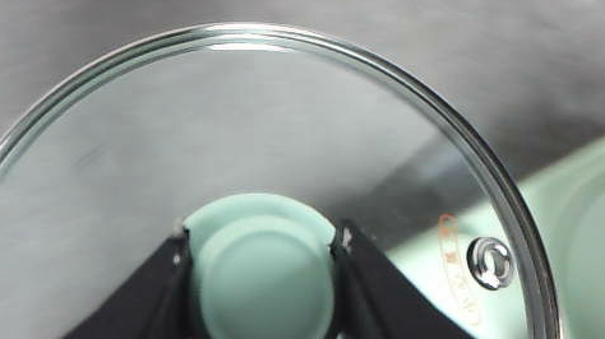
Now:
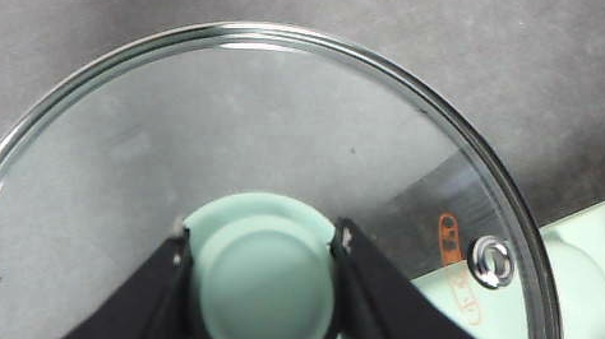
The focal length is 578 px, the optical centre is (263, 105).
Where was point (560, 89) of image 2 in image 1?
[475, 76]
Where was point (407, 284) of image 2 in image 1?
on the gripper
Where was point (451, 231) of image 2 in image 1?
moved
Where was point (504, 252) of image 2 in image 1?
moved
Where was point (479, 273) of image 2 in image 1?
moved
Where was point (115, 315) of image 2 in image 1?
on the gripper
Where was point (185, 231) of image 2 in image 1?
on the gripper
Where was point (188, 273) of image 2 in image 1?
on the gripper
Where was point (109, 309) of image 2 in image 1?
on the gripper
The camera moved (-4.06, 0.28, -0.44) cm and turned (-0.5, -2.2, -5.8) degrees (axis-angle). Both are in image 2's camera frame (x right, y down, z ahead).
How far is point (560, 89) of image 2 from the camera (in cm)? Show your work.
Match in image 1: (475, 76)
Lens distortion: small
Without the rotation = (475, 76) rotated by (0.5, 2.2, 5.8) degrees = (503, 94)
Disparity in x = 503 - 560 = -57 px
Pixels from centre = 503 - 263 = 240 px
Depth = (focal length * move right - pixels from centre * move ahead) / disparity = (578 * (-4.06) - 240 * (-0.44)) / (-57) = (-2346.68 - (-105.6)) / (-57) = -2241.08 / (-57) = 39.3 cm
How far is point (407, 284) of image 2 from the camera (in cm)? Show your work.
Match in image 1: it moves with the camera, so can't triangulate
Estimated depth: about 9.3 cm
